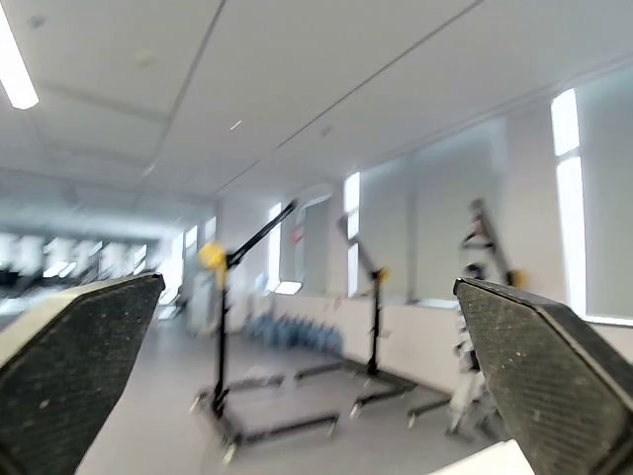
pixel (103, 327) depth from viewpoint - 0.2 feet
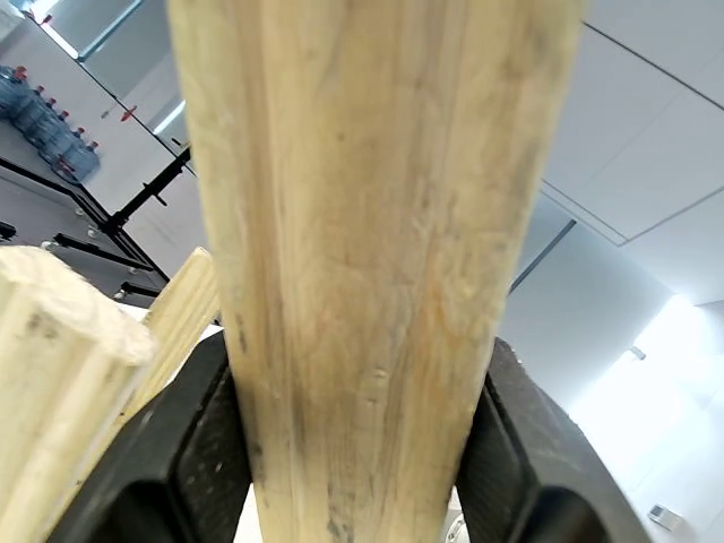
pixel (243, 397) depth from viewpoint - 0.2 feet
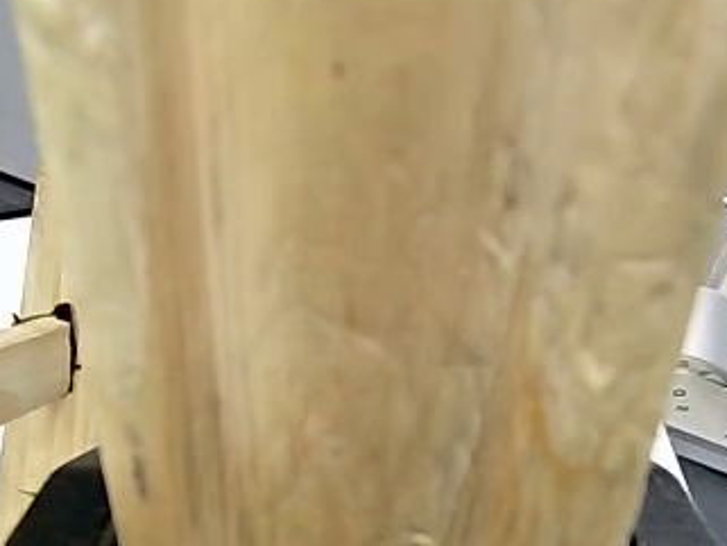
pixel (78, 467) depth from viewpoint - 0.2 feet
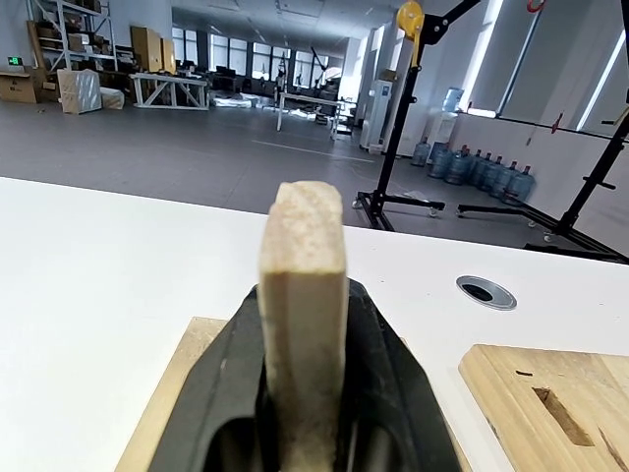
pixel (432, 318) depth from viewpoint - 0.9 feet
